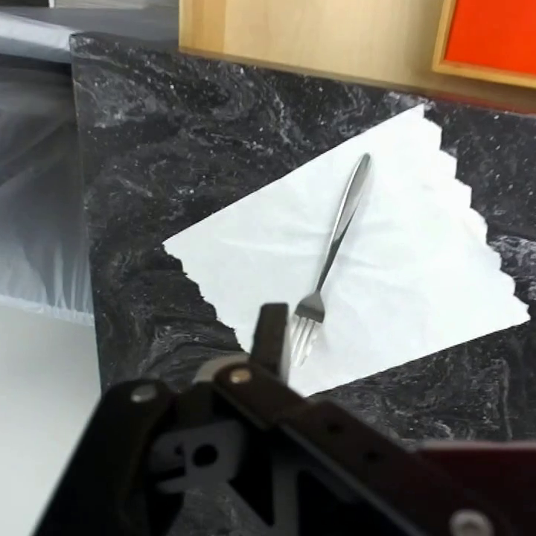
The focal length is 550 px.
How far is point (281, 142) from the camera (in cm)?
41.2
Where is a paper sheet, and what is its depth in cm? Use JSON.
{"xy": [417, 291], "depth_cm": 44.8}
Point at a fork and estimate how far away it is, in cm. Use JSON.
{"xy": [311, 313], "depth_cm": 46.4}
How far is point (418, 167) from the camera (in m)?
0.40
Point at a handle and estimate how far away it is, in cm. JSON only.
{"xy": [357, 179], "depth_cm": 41.3}
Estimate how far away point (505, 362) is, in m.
0.47
